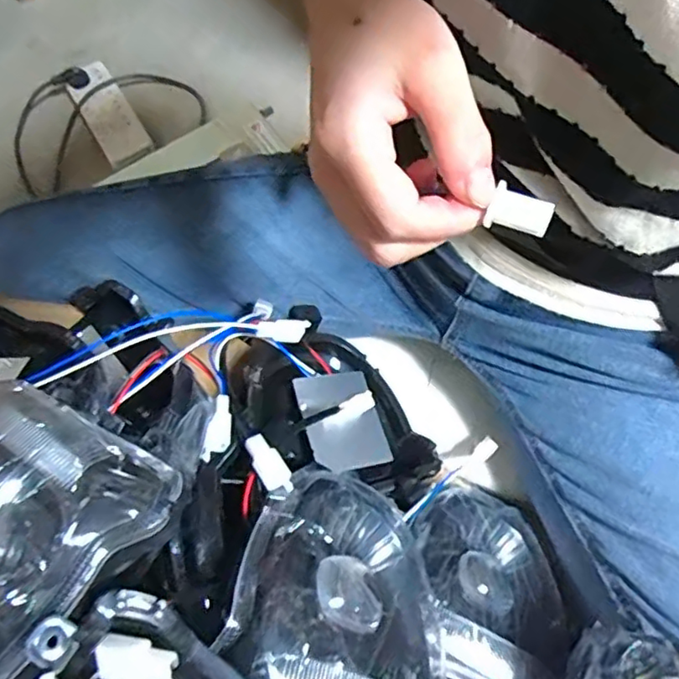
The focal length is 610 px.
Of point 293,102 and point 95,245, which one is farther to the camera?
point 293,102

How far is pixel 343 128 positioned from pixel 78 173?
2.943 ft

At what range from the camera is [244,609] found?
0.931 ft

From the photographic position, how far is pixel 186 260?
0.46 meters

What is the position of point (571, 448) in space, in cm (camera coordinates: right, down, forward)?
(15.2, 7.0, 41.5)

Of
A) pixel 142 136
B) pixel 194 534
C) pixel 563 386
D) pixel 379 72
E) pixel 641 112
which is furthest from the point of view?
pixel 142 136

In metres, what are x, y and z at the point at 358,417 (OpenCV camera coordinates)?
(0.013, 0.056, 0.453)

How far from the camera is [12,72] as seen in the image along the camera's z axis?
1.09 metres

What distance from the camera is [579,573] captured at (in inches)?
17.14

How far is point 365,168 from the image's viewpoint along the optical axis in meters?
0.20

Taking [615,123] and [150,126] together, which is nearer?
[615,123]

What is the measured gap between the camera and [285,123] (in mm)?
1041

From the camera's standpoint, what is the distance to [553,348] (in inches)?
16.12

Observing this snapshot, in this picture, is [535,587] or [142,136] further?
[142,136]

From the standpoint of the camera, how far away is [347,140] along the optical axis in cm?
19.4

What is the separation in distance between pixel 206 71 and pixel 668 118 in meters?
0.98

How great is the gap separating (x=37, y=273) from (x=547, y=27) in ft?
1.23

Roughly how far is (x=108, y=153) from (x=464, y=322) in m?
0.73

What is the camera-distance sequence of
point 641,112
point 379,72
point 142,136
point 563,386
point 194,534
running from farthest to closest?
point 142,136 → point 563,386 → point 194,534 → point 641,112 → point 379,72

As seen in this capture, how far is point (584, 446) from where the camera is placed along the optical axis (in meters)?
0.41

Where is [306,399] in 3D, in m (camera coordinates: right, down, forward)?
(-0.025, 0.042, 0.436)

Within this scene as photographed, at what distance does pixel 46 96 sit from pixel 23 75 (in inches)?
8.18

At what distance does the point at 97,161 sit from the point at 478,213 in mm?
937
